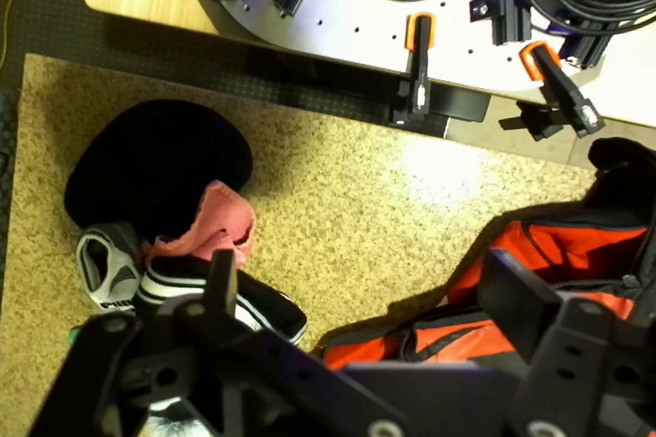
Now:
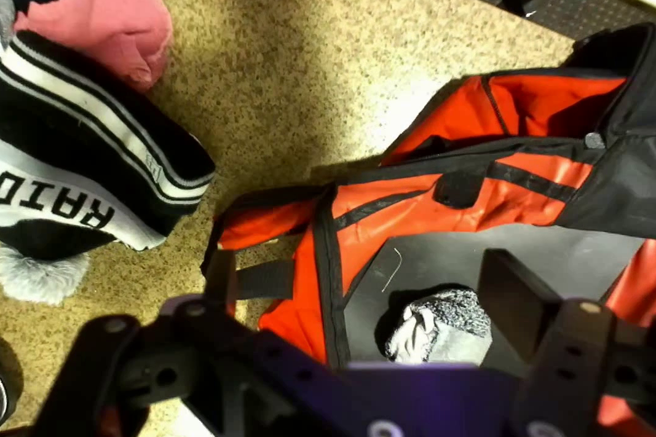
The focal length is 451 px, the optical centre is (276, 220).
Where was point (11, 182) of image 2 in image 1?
hidden
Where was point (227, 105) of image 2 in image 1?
[307, 264]
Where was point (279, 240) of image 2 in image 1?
hidden
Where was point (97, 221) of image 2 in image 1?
hidden
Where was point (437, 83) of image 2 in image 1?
[482, 222]
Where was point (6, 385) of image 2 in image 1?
out of view
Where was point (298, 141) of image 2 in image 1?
[371, 284]
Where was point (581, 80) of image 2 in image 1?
[609, 231]
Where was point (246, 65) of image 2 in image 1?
[318, 231]
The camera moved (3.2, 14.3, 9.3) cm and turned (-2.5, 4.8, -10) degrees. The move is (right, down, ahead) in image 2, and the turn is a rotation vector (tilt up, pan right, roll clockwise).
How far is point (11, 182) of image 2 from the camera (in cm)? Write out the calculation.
Match in image 1: hidden, so can't triangulate
Depth ≈ 36.6 cm
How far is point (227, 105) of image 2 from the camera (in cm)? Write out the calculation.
Match in image 1: (307, 264)
Lens distortion: small
Corrected for the turn = (307, 264) rotated by (2.5, -4.8, 10) degrees = (263, 246)
Shift in y = 246 - 105 = 141 px
Pixels from centre = 246 - 220 = 26 px
Depth = (focal length × move down - pixels from centre × move ahead) / shift = (451 × 14.3 - 26 × 9.3) / 141 = (6449.3 - 241.8) / 141 = 6207.5 / 141 = 44.0 cm
